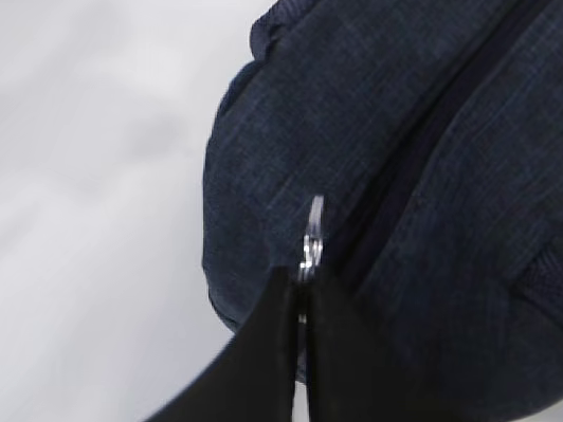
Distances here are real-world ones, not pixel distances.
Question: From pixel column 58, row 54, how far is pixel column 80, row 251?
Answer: about 0.250 m

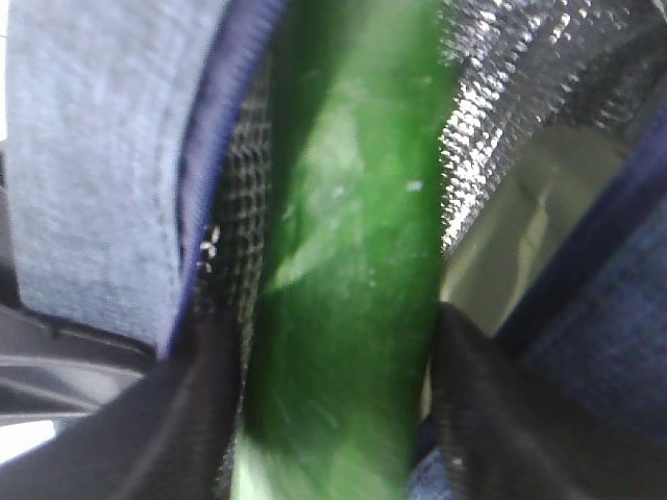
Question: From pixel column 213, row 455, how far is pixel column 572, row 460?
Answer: about 0.065 m

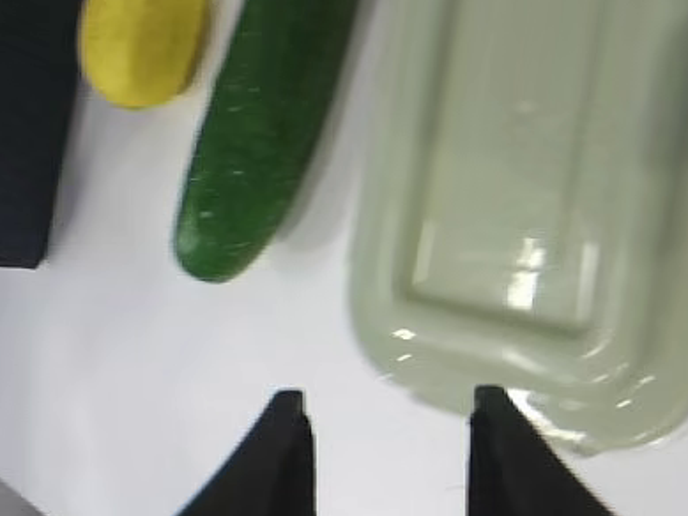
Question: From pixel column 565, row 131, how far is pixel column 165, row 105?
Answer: about 0.243 m

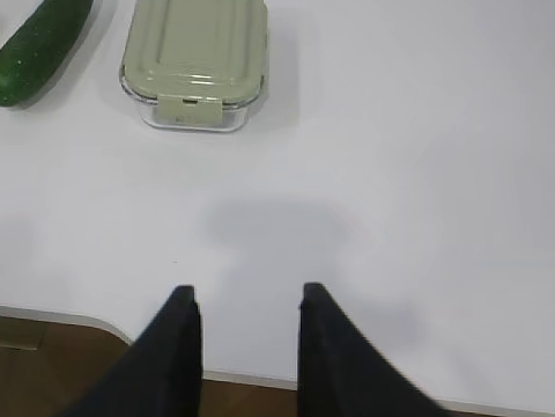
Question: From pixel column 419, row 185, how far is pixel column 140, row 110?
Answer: about 0.223 m

